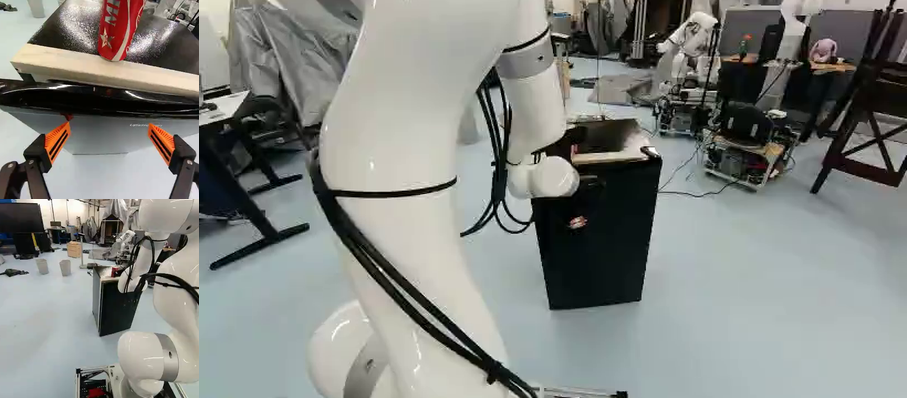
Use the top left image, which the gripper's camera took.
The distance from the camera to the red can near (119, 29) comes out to 15 centimetres.
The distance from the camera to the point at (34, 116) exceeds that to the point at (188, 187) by 10 centimetres.
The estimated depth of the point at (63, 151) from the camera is 80 centimetres.
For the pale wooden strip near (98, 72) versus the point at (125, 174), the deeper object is the point at (125, 174).
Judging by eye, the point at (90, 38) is 24 centimetres from the camera.
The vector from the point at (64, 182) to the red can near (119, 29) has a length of 92 centimetres.
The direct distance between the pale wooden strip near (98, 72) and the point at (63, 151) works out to 82 centimetres.
